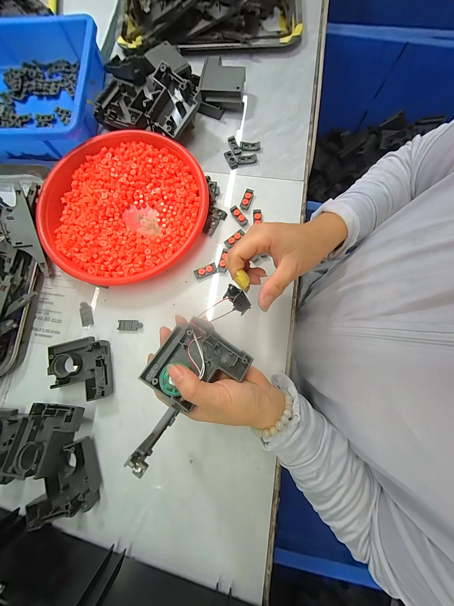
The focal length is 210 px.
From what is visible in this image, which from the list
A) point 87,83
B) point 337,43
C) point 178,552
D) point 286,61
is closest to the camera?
point 178,552

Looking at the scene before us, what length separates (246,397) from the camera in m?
0.195

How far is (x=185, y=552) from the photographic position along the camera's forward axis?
257 mm

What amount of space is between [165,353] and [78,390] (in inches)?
7.47

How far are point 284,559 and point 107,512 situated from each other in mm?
272

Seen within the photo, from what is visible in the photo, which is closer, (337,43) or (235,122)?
(235,122)

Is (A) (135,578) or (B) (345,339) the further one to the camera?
(A) (135,578)

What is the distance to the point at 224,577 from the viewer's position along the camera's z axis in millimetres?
251

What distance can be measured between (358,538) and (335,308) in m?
0.237

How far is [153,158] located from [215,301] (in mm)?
257

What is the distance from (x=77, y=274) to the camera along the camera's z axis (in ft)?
0.987

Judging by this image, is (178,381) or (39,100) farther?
(39,100)

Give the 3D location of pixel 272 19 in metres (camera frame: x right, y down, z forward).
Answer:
(0.089, -0.552, 0.418)

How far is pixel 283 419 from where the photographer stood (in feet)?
0.685

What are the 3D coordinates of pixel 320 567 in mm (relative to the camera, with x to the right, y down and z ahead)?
(141, 399, 323)

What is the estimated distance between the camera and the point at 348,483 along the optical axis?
0.224m

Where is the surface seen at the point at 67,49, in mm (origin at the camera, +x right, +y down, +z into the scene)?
(-296, -470, 398)

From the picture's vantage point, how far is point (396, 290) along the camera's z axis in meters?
0.169

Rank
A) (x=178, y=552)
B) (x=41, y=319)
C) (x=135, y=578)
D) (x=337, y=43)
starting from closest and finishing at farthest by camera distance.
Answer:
(x=135, y=578), (x=178, y=552), (x=41, y=319), (x=337, y=43)

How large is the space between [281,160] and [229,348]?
0.334 meters

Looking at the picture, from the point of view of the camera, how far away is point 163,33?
1.290 feet

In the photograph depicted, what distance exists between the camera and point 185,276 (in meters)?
0.326

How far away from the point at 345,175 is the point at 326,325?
2.397ft
